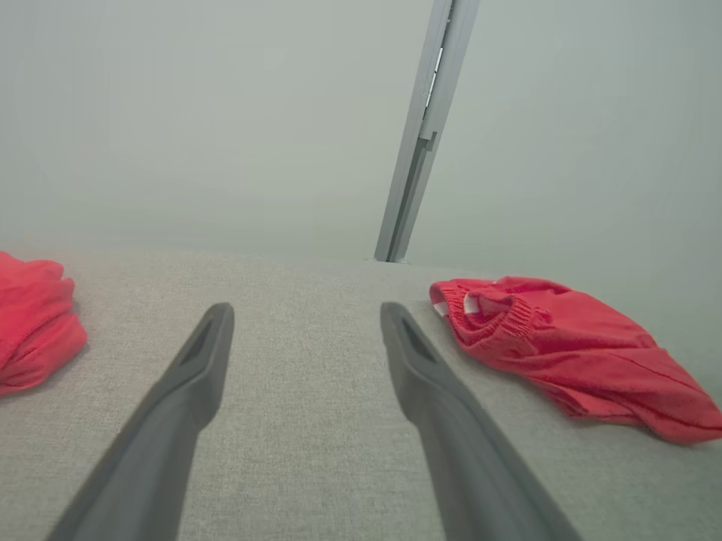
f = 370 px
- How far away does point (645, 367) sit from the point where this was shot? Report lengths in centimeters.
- It's roughly 28.1 centimeters from the lens.
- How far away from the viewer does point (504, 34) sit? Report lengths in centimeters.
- Close to 64.8 centimeters.
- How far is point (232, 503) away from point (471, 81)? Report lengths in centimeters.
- Roughly 71.5 centimeters.
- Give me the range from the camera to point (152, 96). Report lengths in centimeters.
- 57.4 centimeters from the camera.
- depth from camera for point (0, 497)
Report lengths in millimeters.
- Maybe 148 millimeters.
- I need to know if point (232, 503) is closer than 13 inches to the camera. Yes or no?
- Yes
